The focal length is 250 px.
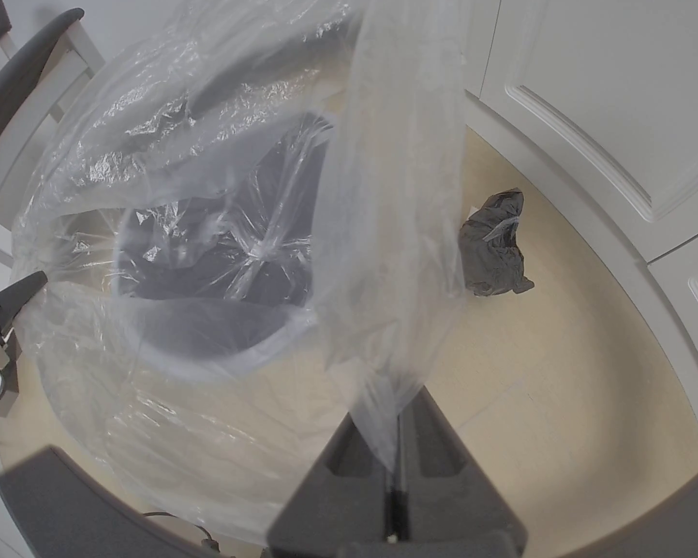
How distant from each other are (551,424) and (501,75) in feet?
1.745

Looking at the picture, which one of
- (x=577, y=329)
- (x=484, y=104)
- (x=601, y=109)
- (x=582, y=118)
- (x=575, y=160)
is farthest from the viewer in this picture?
(x=484, y=104)

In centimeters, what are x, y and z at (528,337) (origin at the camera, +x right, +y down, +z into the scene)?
(25.4, 9.1, 30.2)

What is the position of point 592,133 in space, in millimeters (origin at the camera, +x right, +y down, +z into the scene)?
(306, -181, 193)

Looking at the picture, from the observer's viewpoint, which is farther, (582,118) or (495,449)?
(495,449)

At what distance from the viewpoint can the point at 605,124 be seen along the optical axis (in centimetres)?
16.8

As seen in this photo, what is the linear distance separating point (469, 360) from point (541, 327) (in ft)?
0.399

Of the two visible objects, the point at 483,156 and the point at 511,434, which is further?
the point at 483,156

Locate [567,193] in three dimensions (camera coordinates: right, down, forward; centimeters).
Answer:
(35.3, -13.3, 29.8)

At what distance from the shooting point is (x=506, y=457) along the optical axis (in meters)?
0.263

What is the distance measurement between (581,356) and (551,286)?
0.119 metres

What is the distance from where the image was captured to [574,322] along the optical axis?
0.945ft

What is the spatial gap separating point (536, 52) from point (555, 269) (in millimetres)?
327

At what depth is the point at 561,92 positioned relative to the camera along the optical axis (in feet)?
0.648

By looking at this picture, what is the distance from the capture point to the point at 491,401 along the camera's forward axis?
29.1 centimetres

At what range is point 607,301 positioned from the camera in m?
0.279

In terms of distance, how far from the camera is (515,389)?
28.8cm

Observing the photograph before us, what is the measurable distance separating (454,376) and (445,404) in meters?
0.040

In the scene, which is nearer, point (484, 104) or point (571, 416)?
point (571, 416)

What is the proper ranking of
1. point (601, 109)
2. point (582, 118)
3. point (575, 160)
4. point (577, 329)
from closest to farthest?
point (601, 109) → point (582, 118) → point (575, 160) → point (577, 329)

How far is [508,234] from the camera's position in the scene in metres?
0.201

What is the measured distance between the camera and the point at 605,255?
283mm

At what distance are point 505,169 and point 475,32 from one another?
0.826 feet
